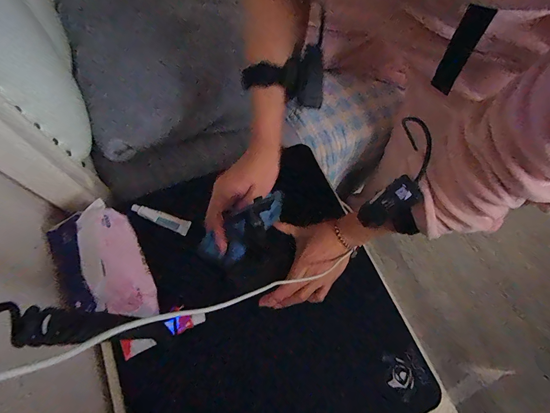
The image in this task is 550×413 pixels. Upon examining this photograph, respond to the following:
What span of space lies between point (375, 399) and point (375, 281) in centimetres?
16.2

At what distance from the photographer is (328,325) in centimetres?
46.4

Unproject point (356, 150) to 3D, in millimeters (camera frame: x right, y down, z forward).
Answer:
(190, -130, 694)

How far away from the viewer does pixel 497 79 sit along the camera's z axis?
1.347 ft

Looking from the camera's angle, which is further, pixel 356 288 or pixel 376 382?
pixel 356 288

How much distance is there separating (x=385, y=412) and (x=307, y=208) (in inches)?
12.33

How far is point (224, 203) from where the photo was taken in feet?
1.209

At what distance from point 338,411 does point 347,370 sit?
51mm

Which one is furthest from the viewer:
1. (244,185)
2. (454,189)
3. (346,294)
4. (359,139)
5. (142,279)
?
(359,139)

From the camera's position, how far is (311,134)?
0.634 meters

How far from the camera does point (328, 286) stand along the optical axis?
0.440m

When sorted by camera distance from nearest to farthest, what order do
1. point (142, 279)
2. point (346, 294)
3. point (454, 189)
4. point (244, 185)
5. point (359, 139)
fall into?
1. point (454, 189)
2. point (244, 185)
3. point (142, 279)
4. point (346, 294)
5. point (359, 139)

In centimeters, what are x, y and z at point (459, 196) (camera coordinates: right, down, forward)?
(19.2, -1.0, 31.2)

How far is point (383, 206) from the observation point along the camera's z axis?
0.337 meters

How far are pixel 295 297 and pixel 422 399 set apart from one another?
21.4cm

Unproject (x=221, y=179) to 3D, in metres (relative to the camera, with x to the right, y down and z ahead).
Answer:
(-0.069, -0.035, 0.389)

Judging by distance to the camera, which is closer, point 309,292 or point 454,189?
point 454,189

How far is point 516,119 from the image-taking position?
0.246 m

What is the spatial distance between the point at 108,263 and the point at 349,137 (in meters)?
0.518

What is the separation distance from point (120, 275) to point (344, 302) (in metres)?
0.333

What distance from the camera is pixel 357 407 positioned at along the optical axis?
403 mm

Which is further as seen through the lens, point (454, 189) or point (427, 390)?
point (427, 390)

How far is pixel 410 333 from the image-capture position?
0.438 m
